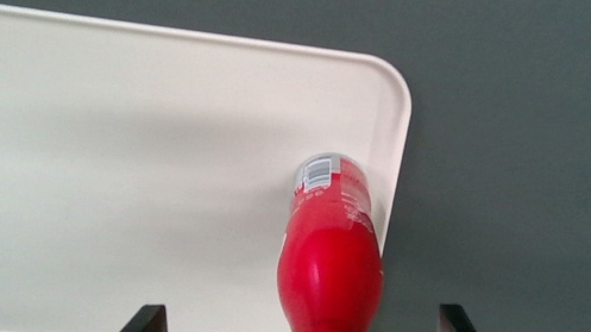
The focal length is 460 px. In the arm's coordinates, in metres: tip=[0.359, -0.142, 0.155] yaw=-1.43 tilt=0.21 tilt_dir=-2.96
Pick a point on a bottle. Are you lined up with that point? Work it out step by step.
Bottle: pixel (329, 262)
Spot straight below the gripper: (303, 232)
Error right in the image ≈ 0.011 m
Error up in the image ≈ -0.005 m
Image right, in the arm's axes = (cos(yaw), sin(yaw)) = (cos(-1.43), sin(-1.43)) = (0.140, -0.990)
Image up, in the arm's axes = (-sin(yaw), cos(yaw)) = (0.990, 0.140)
Move = error right × image right + error up × image up = 0.011 × (0.140, -0.990) + (-0.005) × (0.990, 0.140) = (-0.003, -0.012) m
Target = tip + move = (0.359, -0.142) + (-0.003, -0.012) = (0.356, -0.154) m
Distance to move = √((-0.003)² + (-0.012)²) = 0.012 m
Lined up (within 0.02 m)? 0.012 < 0.02, so yes
